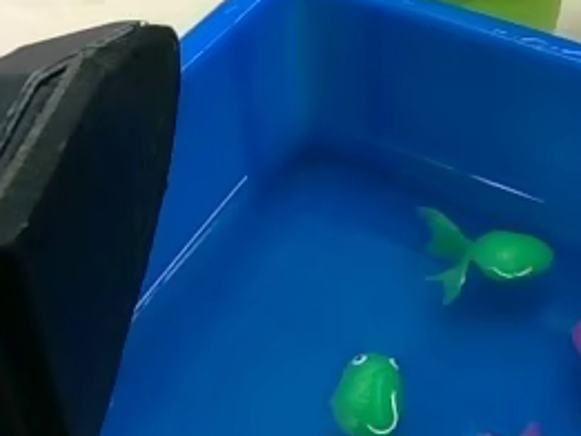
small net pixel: not in frame
point (x=372, y=38) distance to camera: 26.4 centimeters
3D dist the toy fish at (x=481, y=254) to point (x=579, y=310): 3.3 centimeters
